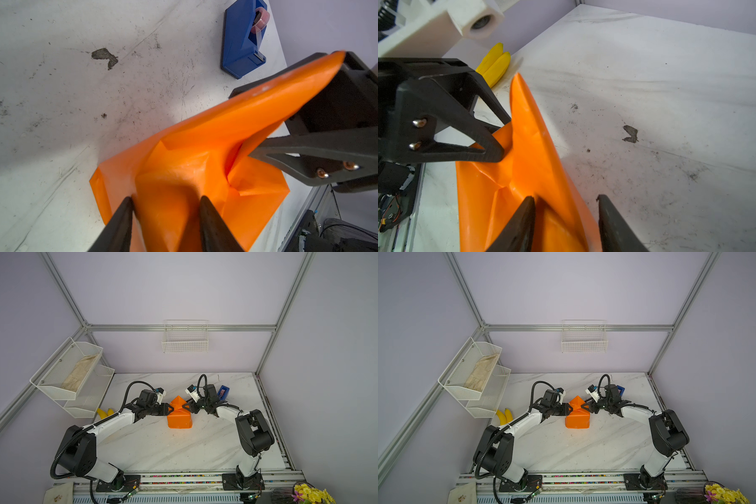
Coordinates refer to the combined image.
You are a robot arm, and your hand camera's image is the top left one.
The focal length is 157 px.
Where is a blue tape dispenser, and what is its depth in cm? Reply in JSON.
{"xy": [243, 35], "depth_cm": 30.2}
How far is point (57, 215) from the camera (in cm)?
15.8
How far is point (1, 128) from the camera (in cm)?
14.6
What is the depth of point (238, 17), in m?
0.324
